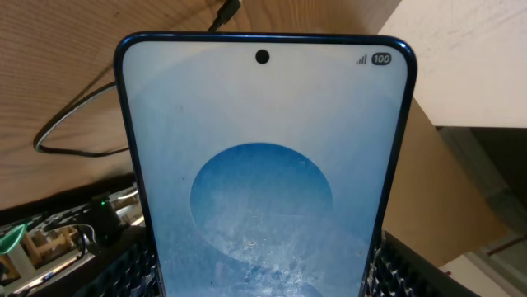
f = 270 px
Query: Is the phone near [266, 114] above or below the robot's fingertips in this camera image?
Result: above
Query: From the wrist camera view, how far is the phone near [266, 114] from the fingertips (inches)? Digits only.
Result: 2.0
